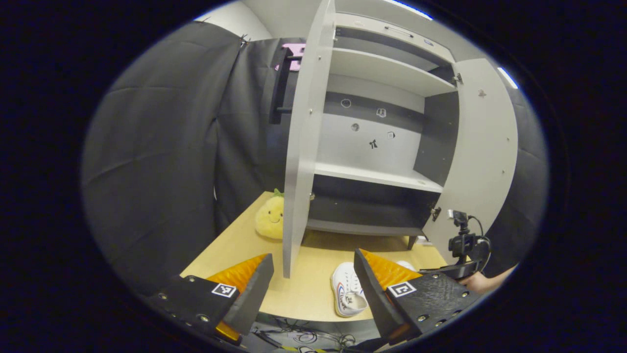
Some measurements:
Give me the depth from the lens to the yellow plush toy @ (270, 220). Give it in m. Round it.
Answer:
0.47
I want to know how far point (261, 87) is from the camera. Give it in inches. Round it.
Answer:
24
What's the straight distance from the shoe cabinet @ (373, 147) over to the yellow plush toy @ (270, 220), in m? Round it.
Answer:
0.50
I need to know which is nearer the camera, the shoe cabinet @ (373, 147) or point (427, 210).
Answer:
point (427, 210)
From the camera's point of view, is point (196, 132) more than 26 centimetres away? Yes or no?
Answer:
yes
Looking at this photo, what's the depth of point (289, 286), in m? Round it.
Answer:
0.33
